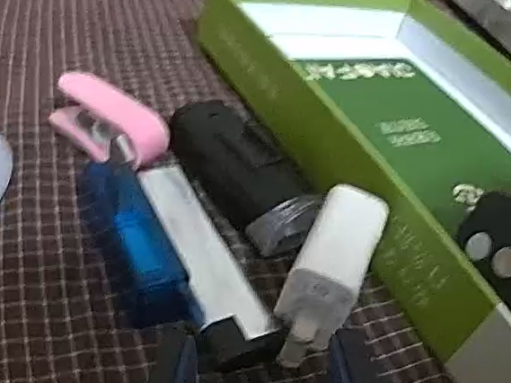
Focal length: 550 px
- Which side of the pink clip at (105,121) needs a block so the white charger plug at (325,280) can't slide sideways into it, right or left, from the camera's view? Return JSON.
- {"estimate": "right"}
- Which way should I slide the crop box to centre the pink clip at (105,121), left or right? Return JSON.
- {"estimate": "left"}
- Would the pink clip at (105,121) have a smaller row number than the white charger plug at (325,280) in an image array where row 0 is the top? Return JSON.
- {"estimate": "yes"}
